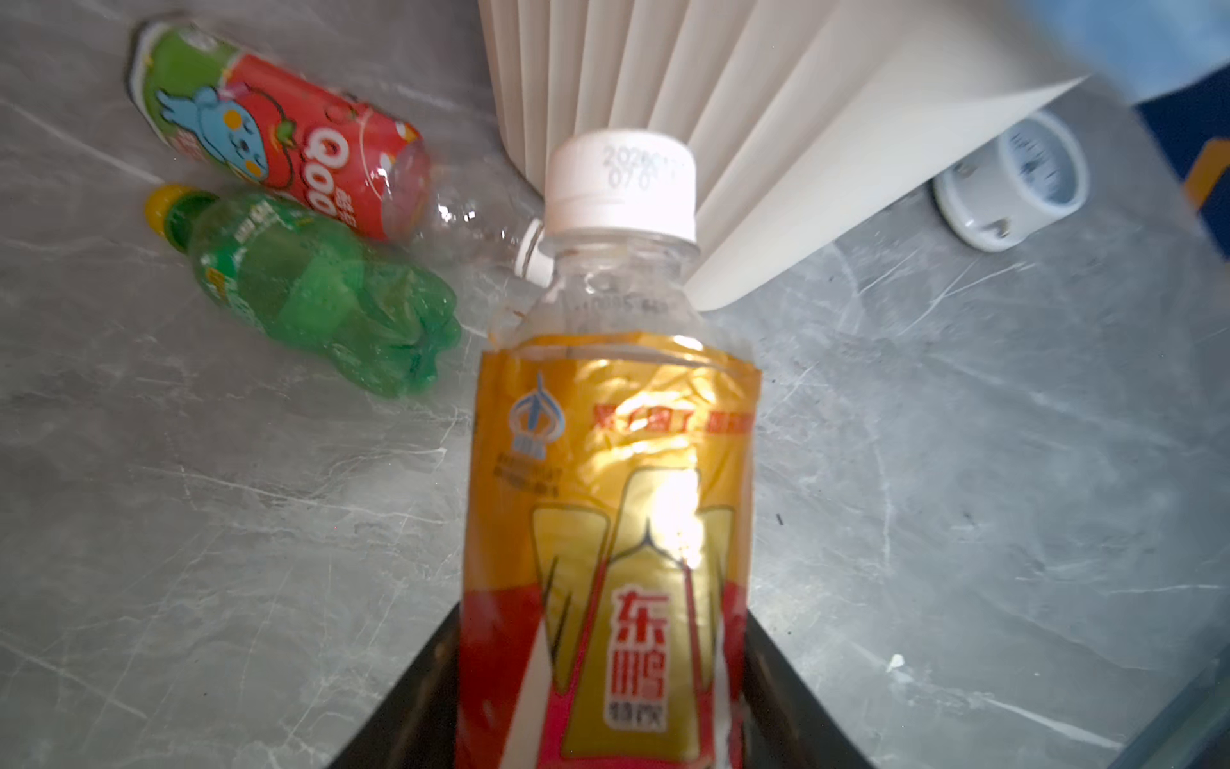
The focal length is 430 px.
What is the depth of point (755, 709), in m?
0.073
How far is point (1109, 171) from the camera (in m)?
0.379
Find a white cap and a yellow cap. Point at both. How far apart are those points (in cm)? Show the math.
White cap: pixel (621, 177), depth ≈ 7.4 cm
Yellow cap: pixel (168, 193), depth ≈ 21.4 cm
Offset in the image plane ≈ 22.4 cm
Depth offset = 21.4 - 7.4 = 14.0 cm
Straight-line distance = √(offset in the image plane² + depth offset²) = √(22.4² + 14.0²) = 26.4 cm
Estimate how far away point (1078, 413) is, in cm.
32.6
